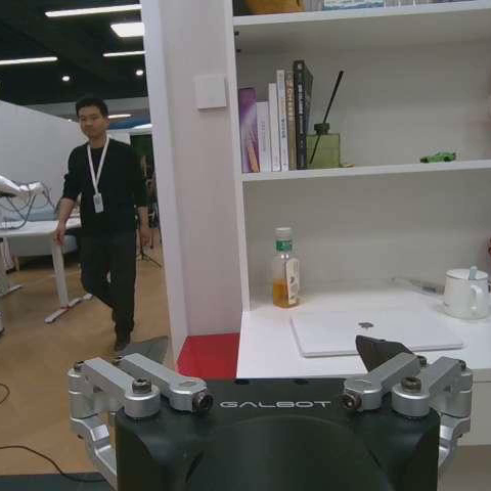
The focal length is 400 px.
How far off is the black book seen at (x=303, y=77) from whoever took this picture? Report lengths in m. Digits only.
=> 0.964
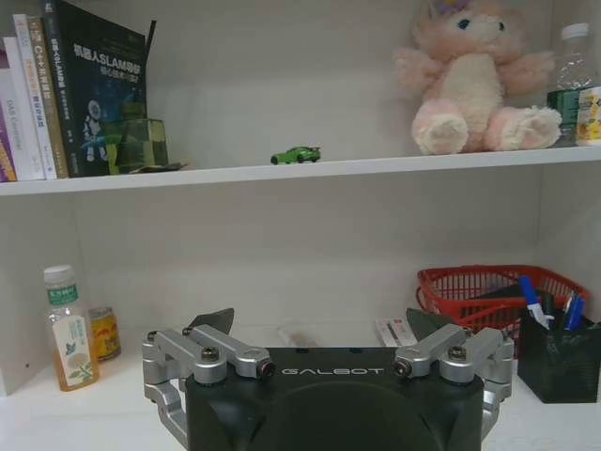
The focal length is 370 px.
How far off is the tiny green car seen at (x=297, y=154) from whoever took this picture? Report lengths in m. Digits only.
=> 0.546
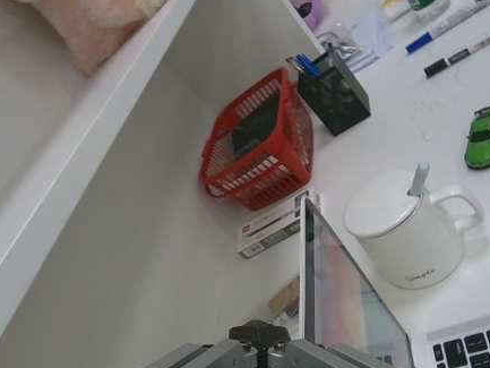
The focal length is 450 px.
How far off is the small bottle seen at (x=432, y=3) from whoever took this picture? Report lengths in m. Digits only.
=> 0.737
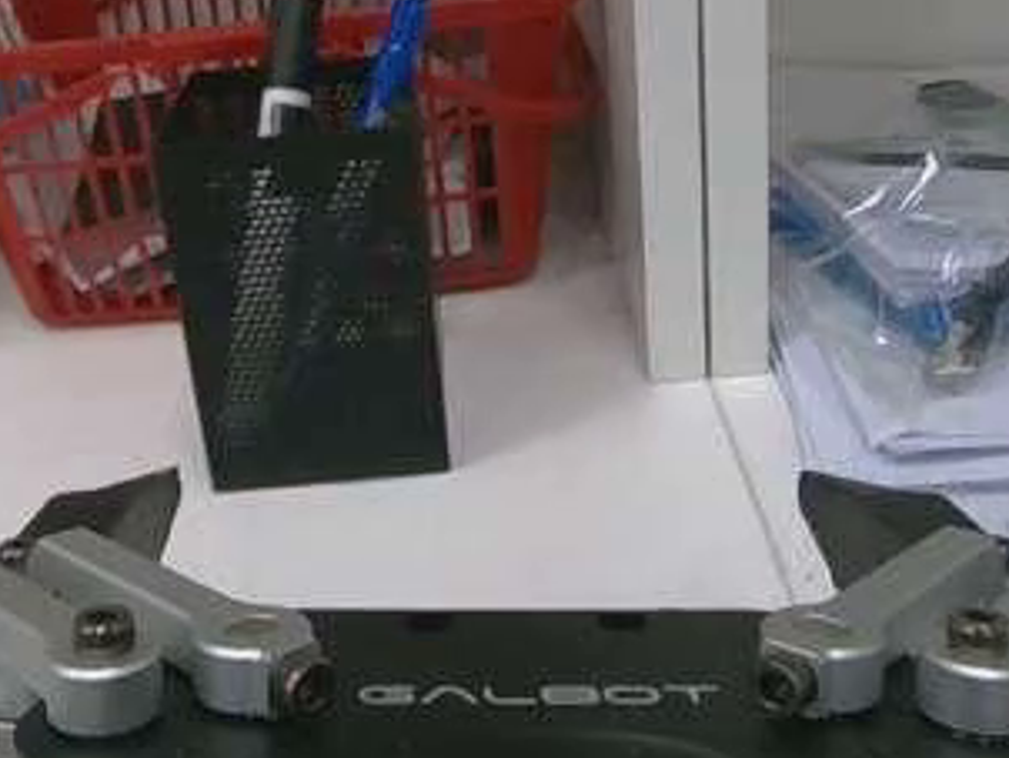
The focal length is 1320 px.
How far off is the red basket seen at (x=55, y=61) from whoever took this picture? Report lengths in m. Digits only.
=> 0.436
